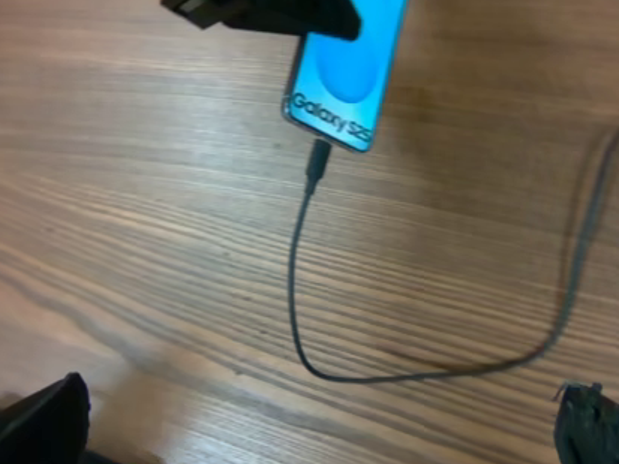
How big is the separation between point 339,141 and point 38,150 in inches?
14.27

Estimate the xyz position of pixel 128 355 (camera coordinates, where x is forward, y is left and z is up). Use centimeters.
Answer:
(44.1, 16.2, -11.1)

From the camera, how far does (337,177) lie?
0.39 meters

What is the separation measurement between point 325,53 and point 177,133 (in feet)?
0.67

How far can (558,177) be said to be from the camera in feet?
1.10

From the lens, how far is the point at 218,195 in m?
0.43

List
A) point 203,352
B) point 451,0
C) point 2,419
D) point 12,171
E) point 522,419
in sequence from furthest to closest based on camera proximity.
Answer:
point 12,171 → point 203,352 → point 451,0 → point 522,419 → point 2,419

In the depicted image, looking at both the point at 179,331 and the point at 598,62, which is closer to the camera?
the point at 598,62

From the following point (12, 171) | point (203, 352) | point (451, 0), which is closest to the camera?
point (451, 0)

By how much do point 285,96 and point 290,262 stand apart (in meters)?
0.15

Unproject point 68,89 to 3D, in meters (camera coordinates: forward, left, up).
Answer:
(0.504, 0.248, 0.148)

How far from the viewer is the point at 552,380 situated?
32.2 cm

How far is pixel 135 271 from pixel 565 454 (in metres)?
0.41

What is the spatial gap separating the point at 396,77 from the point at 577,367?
249 millimetres

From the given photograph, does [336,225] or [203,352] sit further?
[203,352]

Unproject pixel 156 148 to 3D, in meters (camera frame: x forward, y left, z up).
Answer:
(0.455, 0.142, 0.078)

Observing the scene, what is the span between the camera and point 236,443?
39.5 centimetres

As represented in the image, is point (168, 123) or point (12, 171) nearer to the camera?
point (168, 123)

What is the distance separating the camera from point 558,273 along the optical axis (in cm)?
32.8

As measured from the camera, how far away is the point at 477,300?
1.129 feet

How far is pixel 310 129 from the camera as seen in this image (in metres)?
0.30

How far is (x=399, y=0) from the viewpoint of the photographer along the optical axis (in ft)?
1.02

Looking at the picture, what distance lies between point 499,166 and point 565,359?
0.461 ft
